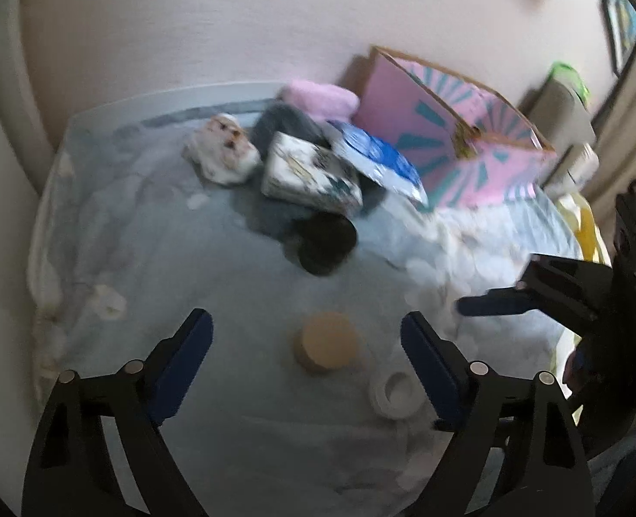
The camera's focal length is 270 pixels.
Question: How do the cloth-covered table at pixel column 155, row 245 and the pink cloth at pixel column 320, row 97 compare, which is closer to the camera?
Answer: cloth-covered table

Question: How do the spot at pixel column 137, row 142 and the white tape roll at pixel column 395, row 395 compare, which is closer to the camera?
Answer: white tape roll at pixel column 395, row 395

Question: From the camera's viewpoint, is the spot at pixel column 379, row 119 closer in than the tan tape roll at pixel column 327, row 343?
Answer: No

